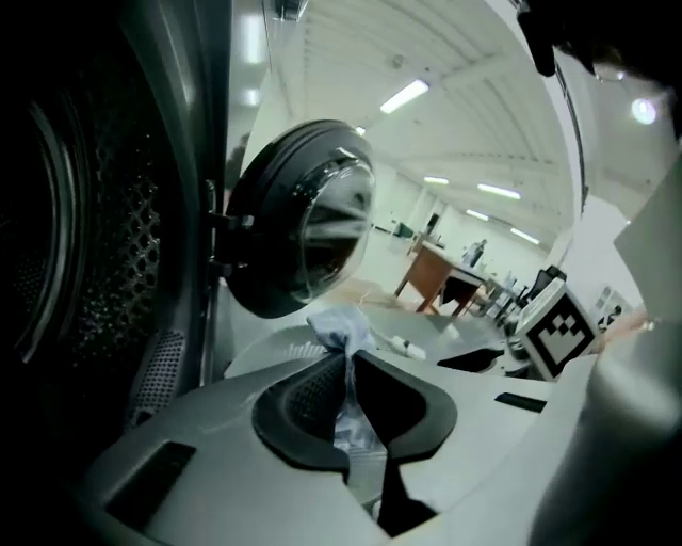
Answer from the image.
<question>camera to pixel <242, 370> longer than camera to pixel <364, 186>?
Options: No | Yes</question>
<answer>No</answer>
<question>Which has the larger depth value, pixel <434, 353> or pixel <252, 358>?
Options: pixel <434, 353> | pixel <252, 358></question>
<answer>pixel <434, 353></answer>
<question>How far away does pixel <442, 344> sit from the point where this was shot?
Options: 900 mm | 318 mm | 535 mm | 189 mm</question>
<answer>900 mm</answer>
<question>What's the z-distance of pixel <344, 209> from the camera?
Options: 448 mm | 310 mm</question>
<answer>310 mm</answer>
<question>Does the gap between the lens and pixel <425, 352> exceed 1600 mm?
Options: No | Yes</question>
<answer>No</answer>
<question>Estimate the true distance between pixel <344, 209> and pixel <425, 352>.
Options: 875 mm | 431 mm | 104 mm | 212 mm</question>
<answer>875 mm</answer>
